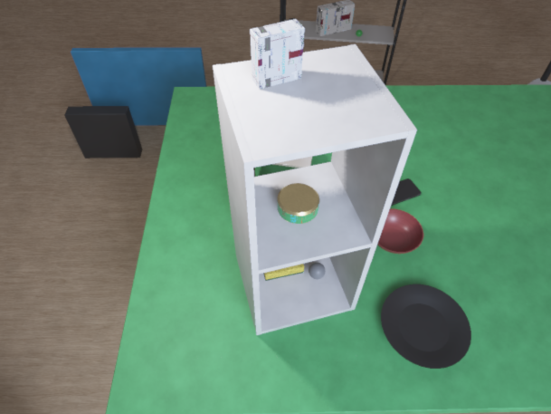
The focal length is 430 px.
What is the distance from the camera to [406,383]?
0.94 meters

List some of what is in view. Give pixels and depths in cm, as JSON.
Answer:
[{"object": "box", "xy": [277, 53], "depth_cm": 62.3}, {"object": "can", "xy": [298, 203], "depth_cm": 83.9}, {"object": "bowl", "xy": [401, 233], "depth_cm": 119.6}, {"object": "ball", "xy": [317, 270], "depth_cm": 106.4}]

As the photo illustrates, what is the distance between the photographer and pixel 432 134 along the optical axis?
4.793ft

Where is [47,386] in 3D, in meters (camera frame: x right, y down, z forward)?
(-0.843, 0.662, 1.575)

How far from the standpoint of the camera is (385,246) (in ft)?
3.83

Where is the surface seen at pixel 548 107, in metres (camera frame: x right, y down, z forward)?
(1.003, -0.365, 1.558)

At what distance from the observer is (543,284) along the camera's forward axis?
3.614 ft

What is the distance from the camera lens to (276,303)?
3.451 ft

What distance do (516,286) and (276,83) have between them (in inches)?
33.70

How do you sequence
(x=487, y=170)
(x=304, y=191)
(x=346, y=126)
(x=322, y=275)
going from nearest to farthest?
(x=346, y=126), (x=304, y=191), (x=322, y=275), (x=487, y=170)

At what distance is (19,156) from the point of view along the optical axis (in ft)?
7.62

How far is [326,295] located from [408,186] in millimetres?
465

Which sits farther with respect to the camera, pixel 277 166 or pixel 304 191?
pixel 277 166

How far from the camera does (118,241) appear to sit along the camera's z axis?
77.87 inches

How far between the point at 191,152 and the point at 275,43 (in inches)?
32.94

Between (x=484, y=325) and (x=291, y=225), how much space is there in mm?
568

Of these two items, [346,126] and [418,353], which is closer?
[346,126]

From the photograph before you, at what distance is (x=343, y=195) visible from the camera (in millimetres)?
898
